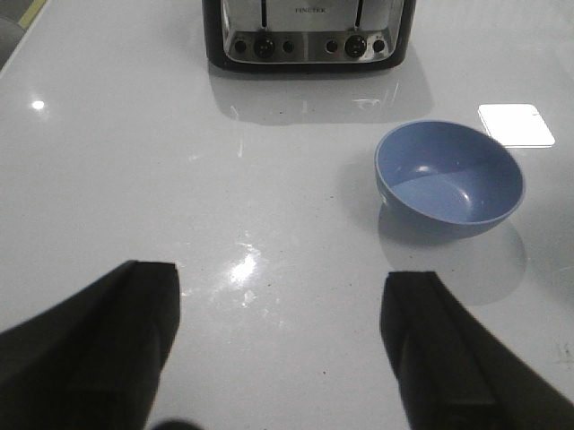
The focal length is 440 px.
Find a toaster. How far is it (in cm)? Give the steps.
Location: (252, 35)
Edge pixels: (204, 35), (408, 35)
Size in pixels = 408 - 204 = 204 px
Actual size ≈ 25.9 cm
Distance from the camera = focal length × actual size / size in pixels = 440 × 25.9 / 204 = 55.9 cm
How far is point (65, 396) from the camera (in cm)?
7.3
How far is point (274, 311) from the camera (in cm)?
37.1
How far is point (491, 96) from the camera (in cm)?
58.0
